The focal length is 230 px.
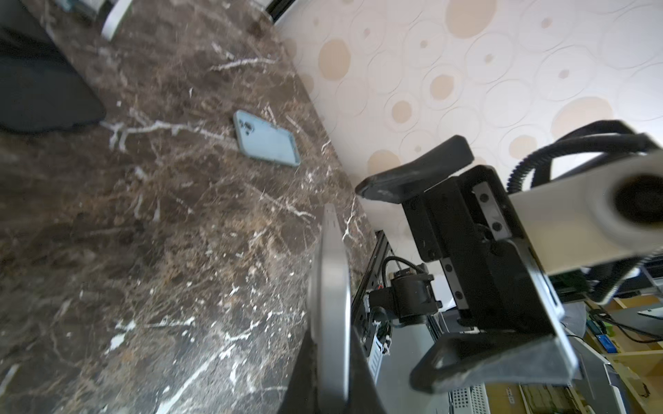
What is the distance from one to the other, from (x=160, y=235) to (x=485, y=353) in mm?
284

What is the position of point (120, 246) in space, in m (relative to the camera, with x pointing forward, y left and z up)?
(0.209, 0.187, -0.034)

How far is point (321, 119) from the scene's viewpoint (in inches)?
30.10

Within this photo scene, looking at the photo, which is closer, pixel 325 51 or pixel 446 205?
pixel 446 205

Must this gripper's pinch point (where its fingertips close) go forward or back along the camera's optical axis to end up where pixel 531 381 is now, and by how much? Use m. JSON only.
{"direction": "forward", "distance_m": 0.021}

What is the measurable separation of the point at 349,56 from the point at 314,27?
137 mm

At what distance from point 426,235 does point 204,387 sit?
246mm

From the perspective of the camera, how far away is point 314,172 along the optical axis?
547mm

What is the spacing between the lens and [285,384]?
0.295 meters

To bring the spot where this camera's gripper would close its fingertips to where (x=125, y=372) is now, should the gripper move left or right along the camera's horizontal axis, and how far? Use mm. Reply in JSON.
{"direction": "left", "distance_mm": 161}

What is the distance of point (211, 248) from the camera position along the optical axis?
0.912 ft

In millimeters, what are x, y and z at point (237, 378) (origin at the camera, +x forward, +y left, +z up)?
(250, 98, -174)

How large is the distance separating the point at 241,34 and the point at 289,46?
27.8 centimetres

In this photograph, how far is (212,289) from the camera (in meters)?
0.263

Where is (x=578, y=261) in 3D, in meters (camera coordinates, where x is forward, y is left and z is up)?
(0.130, -0.140, -0.029)

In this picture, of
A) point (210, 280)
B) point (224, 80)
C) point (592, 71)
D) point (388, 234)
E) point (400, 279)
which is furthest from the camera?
point (388, 234)

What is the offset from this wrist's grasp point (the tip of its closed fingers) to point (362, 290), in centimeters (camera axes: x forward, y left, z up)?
(43.7, -7.9, -12.8)

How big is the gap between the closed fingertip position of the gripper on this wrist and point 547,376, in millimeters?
117

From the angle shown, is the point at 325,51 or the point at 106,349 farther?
the point at 325,51

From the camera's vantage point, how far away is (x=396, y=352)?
1.859 feet

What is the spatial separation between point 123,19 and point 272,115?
0.804 feet

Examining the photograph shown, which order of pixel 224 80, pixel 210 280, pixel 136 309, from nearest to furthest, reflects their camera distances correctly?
pixel 136 309 < pixel 210 280 < pixel 224 80

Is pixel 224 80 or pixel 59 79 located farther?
pixel 224 80

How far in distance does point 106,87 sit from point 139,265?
181mm

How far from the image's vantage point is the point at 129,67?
273mm

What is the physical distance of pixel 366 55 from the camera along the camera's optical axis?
659 mm

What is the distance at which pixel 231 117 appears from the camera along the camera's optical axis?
0.385 meters
